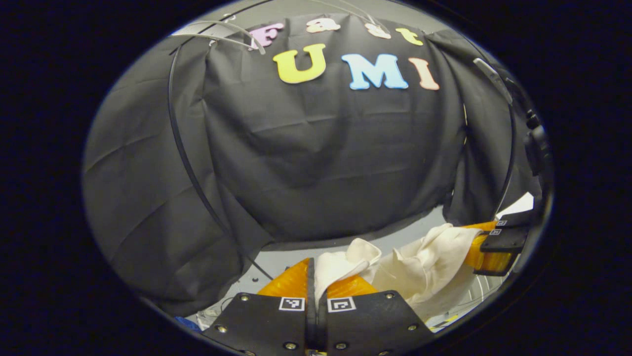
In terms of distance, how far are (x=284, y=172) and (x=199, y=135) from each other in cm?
55.4

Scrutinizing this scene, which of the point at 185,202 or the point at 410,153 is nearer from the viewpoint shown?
the point at 185,202

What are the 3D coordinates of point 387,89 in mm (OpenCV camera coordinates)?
(380, -539, 627)

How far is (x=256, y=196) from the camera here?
897 millimetres

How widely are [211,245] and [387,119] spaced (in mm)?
1256

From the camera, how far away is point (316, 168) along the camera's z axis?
2.675 ft

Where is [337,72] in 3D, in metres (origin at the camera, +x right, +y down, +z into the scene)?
(0.115, -0.622, 0.613)

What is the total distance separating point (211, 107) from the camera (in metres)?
0.667

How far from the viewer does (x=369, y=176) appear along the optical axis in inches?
32.71

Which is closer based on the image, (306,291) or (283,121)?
(306,291)

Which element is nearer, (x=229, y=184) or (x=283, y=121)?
(x=283, y=121)

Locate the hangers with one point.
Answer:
(225, 33)

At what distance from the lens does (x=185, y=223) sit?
57.6 centimetres

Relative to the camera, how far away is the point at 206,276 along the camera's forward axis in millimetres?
615

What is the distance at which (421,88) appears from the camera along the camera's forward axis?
1.947 feet

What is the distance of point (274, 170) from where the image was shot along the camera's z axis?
0.820 metres

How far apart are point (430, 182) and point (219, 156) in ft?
4.421

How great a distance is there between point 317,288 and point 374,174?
81.6cm
